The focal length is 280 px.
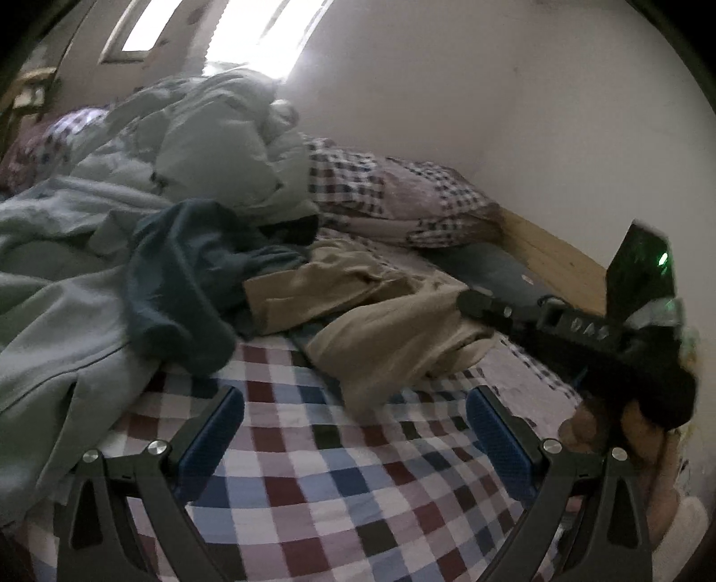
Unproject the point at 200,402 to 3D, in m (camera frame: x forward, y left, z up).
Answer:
(0.196, 0.127, -0.077)

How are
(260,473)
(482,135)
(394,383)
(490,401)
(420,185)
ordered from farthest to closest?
(482,135) → (420,185) → (394,383) → (260,473) → (490,401)

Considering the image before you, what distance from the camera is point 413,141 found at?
121.1 centimetres

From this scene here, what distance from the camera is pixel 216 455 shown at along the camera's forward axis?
0.078 m

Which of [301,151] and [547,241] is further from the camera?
[547,241]

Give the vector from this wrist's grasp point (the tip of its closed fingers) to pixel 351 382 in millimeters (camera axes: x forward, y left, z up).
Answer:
(108, 2, -30)

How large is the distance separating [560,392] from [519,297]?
366 millimetres

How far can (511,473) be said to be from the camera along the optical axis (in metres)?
0.065

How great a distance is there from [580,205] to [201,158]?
1319 mm

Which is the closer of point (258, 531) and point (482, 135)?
point (258, 531)

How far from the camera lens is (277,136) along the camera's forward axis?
439mm

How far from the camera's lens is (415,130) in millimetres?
1180

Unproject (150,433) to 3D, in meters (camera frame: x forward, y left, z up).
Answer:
(0.149, 0.151, -0.092)

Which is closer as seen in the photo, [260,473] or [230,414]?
[230,414]

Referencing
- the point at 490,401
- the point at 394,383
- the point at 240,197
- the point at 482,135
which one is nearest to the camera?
the point at 490,401

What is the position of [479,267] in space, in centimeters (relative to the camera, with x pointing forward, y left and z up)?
(90.9, -44.3, 14.7)

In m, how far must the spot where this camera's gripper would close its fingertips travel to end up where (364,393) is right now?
0.106

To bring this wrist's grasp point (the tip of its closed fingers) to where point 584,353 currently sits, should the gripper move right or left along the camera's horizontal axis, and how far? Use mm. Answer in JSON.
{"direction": "right", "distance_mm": 107}

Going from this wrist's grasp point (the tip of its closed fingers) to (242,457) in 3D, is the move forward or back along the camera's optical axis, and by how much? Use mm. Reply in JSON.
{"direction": "forward", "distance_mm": 38}

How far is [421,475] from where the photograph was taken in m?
0.199

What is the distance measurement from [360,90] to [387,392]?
4.334 ft

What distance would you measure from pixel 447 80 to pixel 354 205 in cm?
106.8

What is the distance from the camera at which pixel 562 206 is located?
2.978 feet

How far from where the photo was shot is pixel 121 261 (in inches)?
7.31

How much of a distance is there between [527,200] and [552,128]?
0.465 meters

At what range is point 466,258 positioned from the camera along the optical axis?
965 mm

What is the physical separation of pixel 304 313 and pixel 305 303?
0.037 feet
